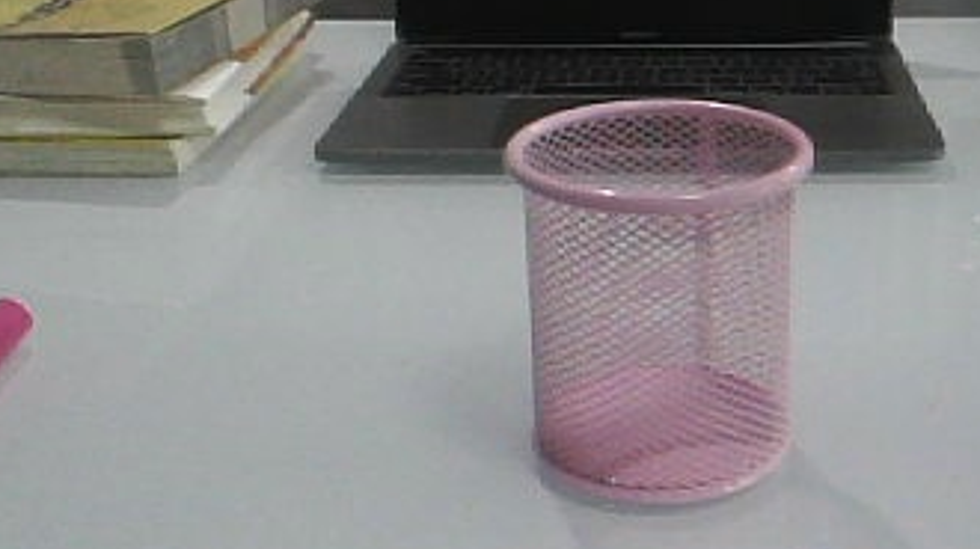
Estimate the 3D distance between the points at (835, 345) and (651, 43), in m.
0.398
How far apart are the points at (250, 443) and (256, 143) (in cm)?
32.4
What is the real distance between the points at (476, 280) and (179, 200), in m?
0.188
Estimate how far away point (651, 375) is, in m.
0.411
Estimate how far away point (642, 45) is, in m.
0.885
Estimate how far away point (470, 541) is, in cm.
42.1
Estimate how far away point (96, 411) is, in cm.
49.3
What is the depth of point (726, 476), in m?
0.432
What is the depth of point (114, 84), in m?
0.681
